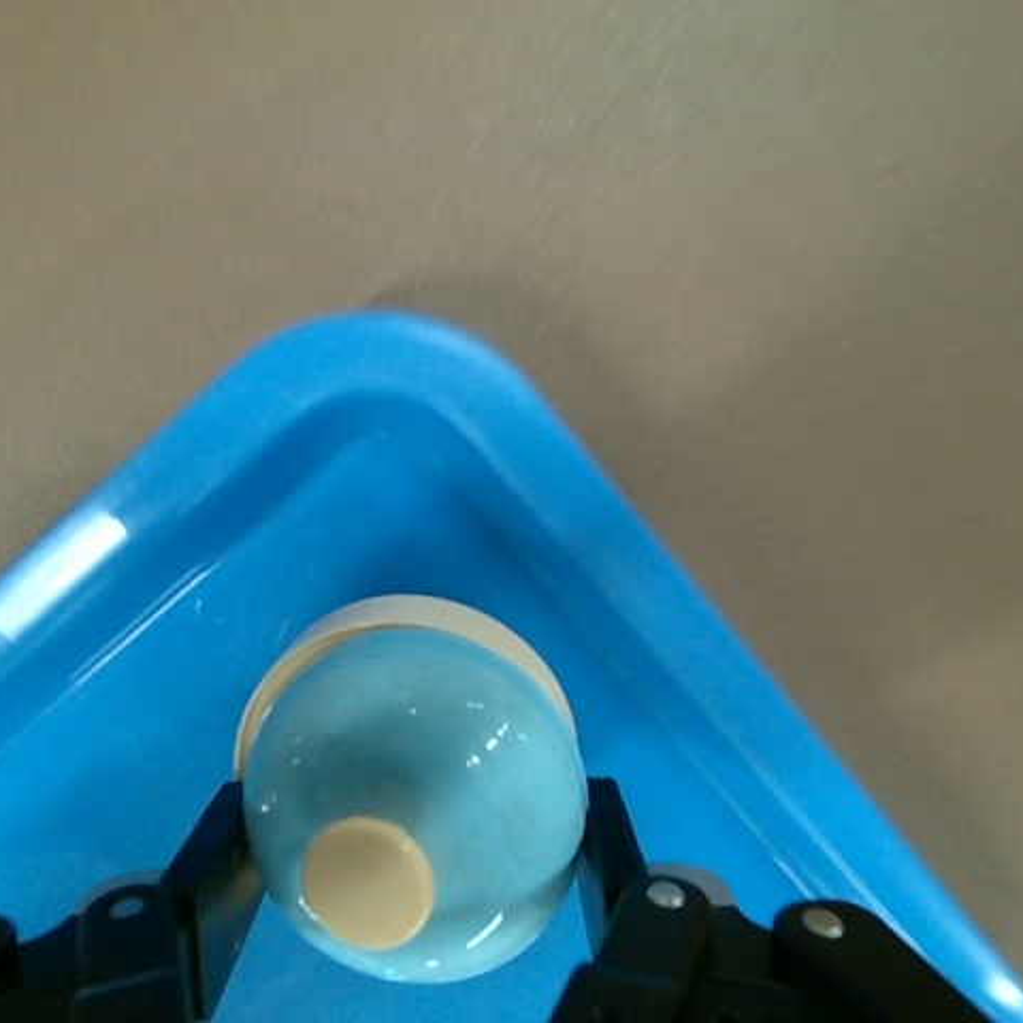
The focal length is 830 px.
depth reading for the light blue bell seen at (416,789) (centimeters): 12.2
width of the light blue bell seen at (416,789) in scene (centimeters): 5.6
